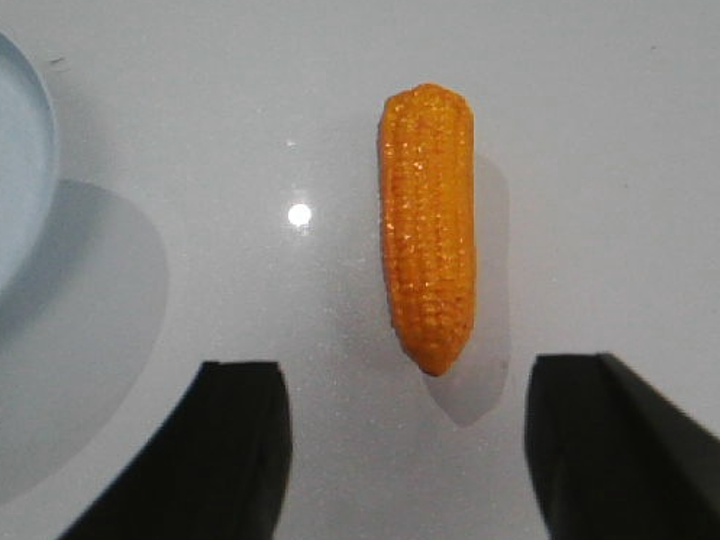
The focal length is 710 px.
The width of the corn located at [426, 126] is 4.0 centimetres.
